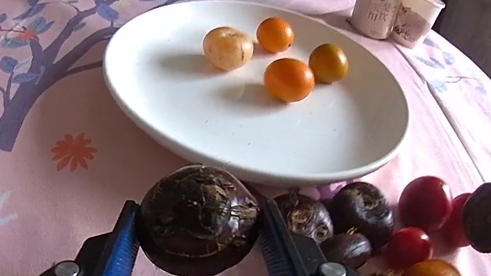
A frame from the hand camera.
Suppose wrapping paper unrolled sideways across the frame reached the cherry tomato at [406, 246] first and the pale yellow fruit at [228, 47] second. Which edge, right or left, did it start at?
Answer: right
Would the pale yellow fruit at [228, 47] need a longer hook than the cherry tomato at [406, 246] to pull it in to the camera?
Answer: yes
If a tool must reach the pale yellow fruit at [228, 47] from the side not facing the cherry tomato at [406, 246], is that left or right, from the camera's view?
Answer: left
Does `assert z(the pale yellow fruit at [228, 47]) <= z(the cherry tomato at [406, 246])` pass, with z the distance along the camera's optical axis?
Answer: no
